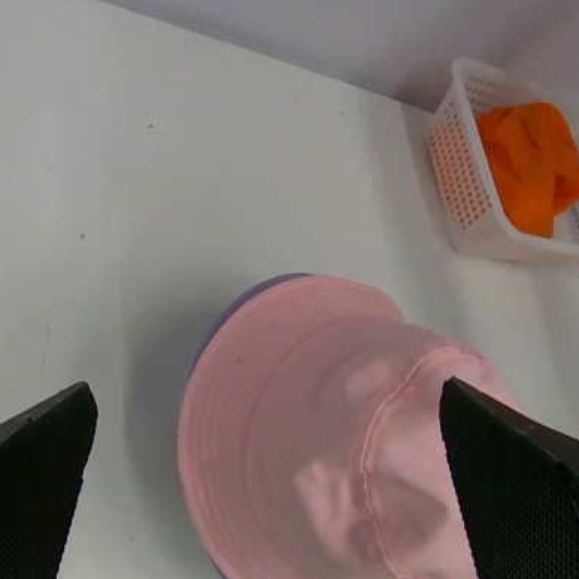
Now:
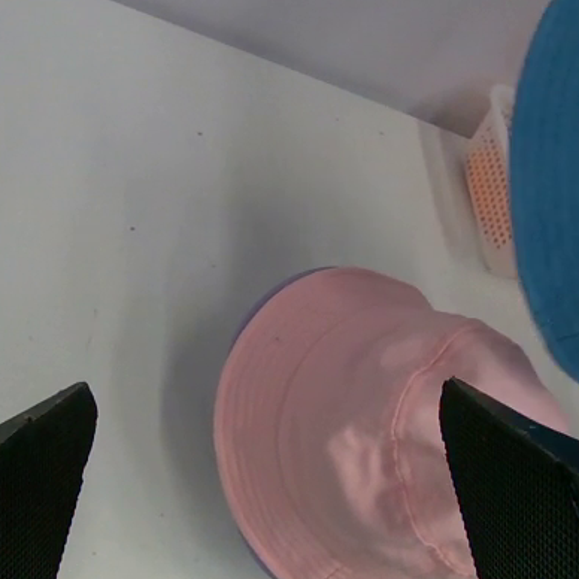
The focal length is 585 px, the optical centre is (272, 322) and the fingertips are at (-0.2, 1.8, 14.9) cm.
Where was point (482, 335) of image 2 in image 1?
[451, 355]
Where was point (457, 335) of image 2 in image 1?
[425, 358]
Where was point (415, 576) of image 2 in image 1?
out of view
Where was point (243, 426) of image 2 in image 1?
[209, 453]
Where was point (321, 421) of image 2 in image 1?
[288, 455]
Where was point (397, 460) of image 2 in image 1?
[367, 492]
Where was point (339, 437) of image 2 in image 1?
[307, 472]
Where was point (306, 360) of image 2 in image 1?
[271, 384]
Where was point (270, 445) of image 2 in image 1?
[237, 474]
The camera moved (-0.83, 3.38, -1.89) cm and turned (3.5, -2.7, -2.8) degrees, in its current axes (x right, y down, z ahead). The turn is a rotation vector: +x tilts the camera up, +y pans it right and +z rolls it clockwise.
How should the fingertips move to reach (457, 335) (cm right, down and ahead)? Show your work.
In image 1: (425, 358)
Lens distortion: small
With the camera's turn undone = (425, 358) rotated by (-3.5, 2.7, 2.8) degrees = (453, 403)
Parallax in y = 403 - 335 = 68 px
Pixels from centre = 403 - 322 = 81 px
Depth = (focal length * move down - pixels from centre * move ahead) / parallax = (585 * 3.38 - 81 * (-1.89)) / 68 = (1977.3 - (-153.09)) / 68 = 2130.39 / 68 = 31.3 cm
Right of the camera = (x - centre x) * depth / focal length = (457 - 272) * 31.3 / 585 = 9.9 cm
Down from the camera = (y - centre y) * depth / focal length = (335 - 322) * 31.3 / 585 = 0.7 cm
From the fingertips = (right, down, depth) - fingertips = (9.9, 0.7, 31.3) - (-0.2, 1.8, 14.9) = (10.1, -1.1, 16.4) cm
If I closed now, would that point be between the fingertips? no
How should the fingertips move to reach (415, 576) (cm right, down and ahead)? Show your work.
In image 1: out of view, so can't triangulate
Estimated depth ~ 31.5 cm
Right of the camera ~ 7.8 cm
Down from the camera ~ 13.8 cm
From the fingertips = (right, down, depth) - fingertips = (7.8, 13.8, 31.5) - (-0.2, 1.8, 14.9) = (8.0, 12.0, 16.6) cm
If I closed now, would that point be between the fingertips? no
